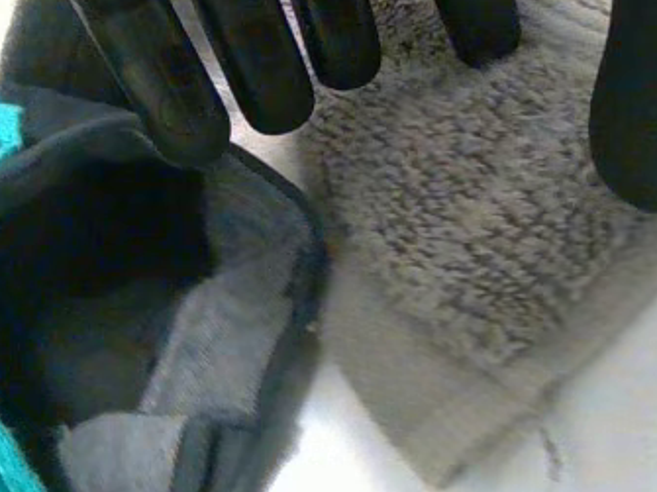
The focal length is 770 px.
Prompt: How far off is point 255,302 from whoever took this picture?
Response: 0.144 m.

Prompt: How far off is point 289,247 from whoever took this picture?
Response: 0.145 m.

Prompt: How far off is point 16,281 from whoever took this picture?
Response: 0.155 m.

Prompt: How far off is point 57,93 from whoever took this picture?
Response: 0.193 m.

Prompt: How far off is point 259,265 from whoever took this picture?
Response: 0.150 m.

